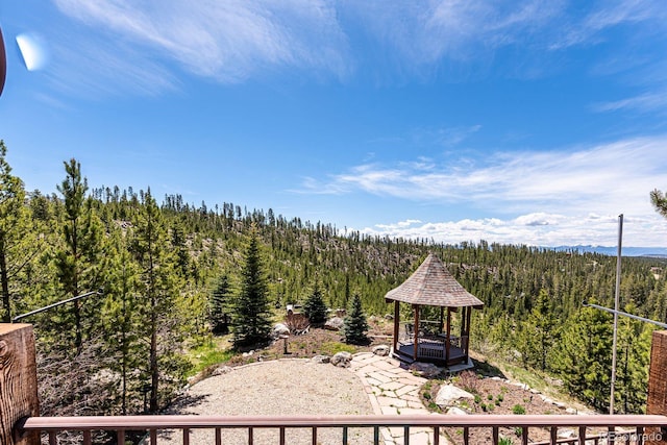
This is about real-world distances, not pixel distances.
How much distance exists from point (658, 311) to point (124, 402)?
54.2 meters

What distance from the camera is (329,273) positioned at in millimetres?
38562

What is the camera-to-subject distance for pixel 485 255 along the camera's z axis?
6681cm

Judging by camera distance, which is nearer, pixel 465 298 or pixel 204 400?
pixel 204 400

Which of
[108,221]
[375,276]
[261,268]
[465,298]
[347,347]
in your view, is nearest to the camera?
[465,298]

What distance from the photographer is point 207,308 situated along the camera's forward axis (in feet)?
64.1

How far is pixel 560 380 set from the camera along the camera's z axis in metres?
16.1

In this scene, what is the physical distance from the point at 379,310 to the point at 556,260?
6437 cm

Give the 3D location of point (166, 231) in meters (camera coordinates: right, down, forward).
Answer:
(-4.82, 0.27, 8.94)

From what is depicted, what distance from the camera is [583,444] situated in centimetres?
160

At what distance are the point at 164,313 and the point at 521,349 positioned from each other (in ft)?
85.7

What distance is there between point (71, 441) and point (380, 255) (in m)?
67.1

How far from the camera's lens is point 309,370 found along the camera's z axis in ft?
34.0

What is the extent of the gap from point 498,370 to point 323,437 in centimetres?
677

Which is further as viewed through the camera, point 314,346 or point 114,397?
point 314,346

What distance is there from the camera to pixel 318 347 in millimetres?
12727

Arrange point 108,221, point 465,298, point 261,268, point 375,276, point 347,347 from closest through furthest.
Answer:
point 465,298 < point 347,347 < point 261,268 < point 108,221 < point 375,276

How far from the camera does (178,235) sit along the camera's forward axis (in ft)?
98.8

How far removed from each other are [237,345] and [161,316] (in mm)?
6941

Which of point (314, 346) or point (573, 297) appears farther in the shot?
point (573, 297)

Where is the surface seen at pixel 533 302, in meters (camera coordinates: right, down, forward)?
(29.94, 12.04, 46.56)

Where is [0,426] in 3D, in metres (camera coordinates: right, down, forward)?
(-1.43, 0.88, 1.33)

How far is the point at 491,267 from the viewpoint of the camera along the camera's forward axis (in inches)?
2714
